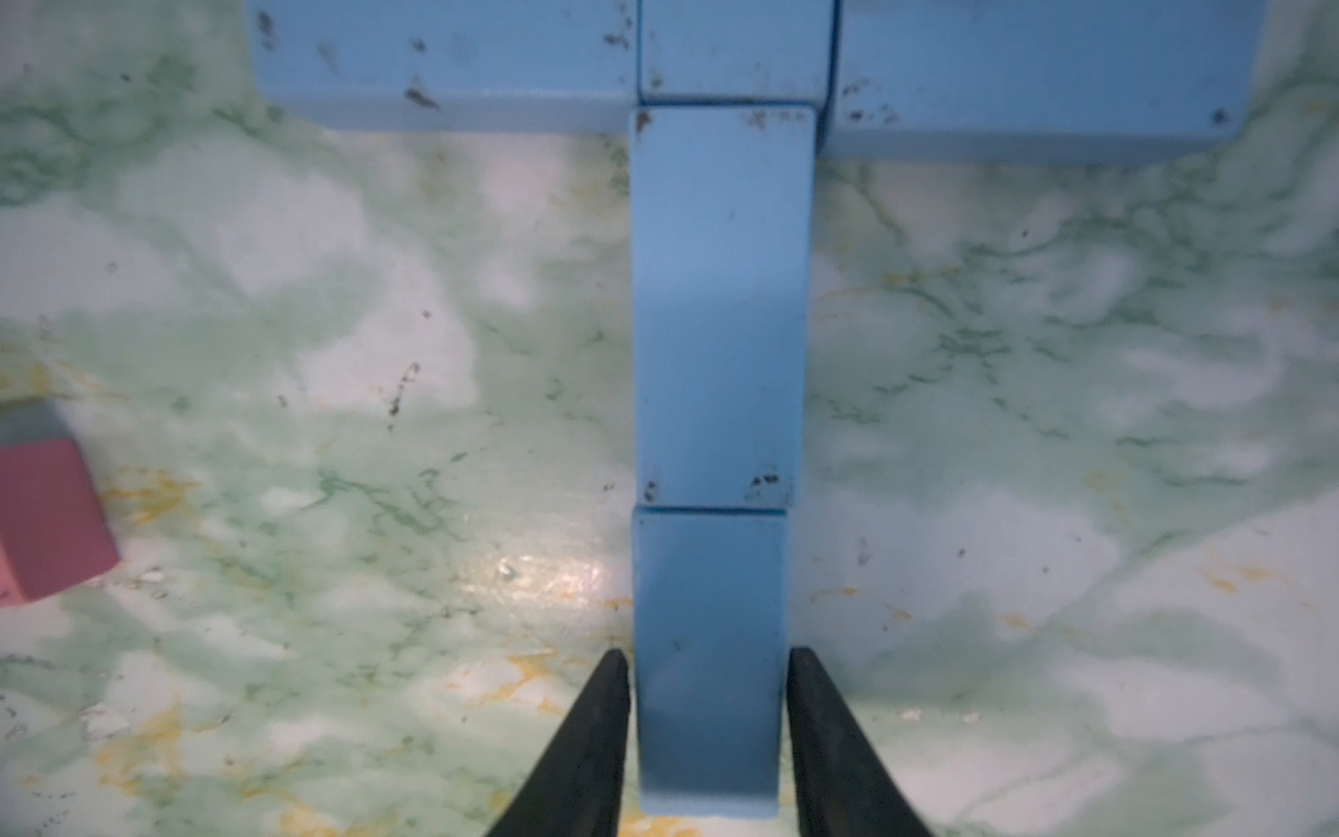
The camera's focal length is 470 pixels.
- Would a 0.01 m slot accommodate the light blue block at pixel (722, 164) widthwise? Answer yes or no.
= no
- Estimate the distance between the camera and the blue arm block at pixel (722, 50). I need it in m.
= 0.072
